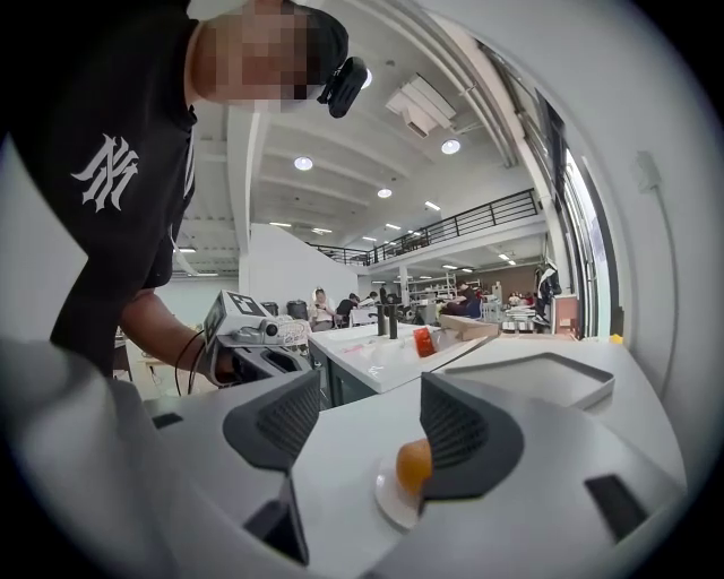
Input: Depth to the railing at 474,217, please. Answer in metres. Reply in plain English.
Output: Somewhere near 4.62 metres.
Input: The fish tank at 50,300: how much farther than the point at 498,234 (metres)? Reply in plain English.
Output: I can't spot any fish tank.
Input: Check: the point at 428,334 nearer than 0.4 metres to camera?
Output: no
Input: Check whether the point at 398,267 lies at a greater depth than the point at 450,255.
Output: yes
